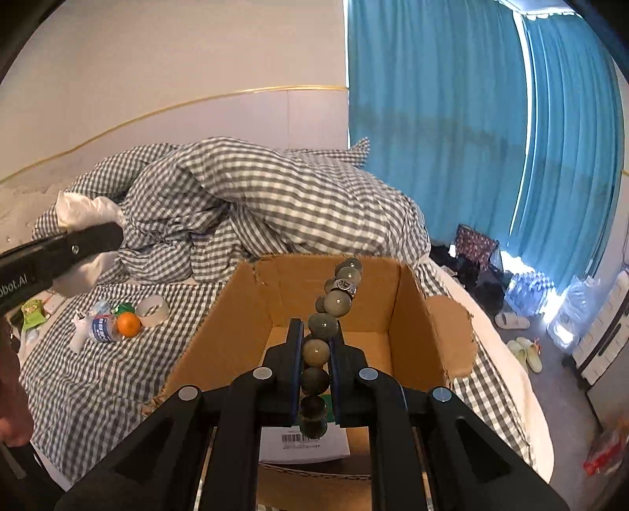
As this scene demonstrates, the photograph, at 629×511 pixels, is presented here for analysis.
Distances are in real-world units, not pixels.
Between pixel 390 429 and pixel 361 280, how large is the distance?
12.27 inches

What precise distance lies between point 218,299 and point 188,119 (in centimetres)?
132.1

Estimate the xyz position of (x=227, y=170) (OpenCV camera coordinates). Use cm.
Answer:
(-15.1, -16.3, 38.3)

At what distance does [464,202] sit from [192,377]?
1918mm

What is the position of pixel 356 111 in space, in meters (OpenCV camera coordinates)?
(0.239, -0.870, 1.183)

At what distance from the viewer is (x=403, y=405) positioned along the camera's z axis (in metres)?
0.061

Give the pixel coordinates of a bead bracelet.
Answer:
(334, 303)

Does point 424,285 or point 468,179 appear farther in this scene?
point 468,179

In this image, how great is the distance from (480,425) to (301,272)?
329 millimetres

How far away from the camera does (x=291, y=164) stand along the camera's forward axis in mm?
389

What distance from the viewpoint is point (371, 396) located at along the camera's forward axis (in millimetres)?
71

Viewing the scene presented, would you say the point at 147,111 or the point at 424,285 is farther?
the point at 147,111

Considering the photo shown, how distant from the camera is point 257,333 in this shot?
0.366 meters

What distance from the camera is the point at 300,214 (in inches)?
13.80

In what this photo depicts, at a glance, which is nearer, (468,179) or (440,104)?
(440,104)

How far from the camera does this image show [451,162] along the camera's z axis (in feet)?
4.505

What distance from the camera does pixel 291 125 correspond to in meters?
1.167

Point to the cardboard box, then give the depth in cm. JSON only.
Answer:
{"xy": [244, 315], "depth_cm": 33.6}

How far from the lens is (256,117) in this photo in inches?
44.22
